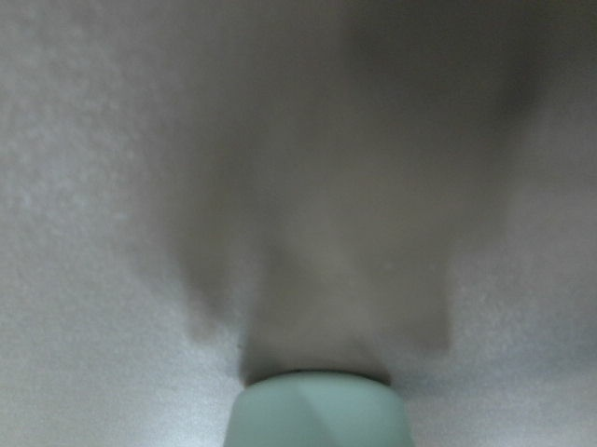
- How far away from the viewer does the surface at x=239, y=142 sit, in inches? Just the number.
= 2.4
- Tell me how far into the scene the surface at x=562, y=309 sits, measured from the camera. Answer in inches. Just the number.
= 3.9
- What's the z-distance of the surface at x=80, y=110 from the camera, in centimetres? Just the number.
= 5.6
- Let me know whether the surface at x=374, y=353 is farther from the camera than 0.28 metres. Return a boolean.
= False
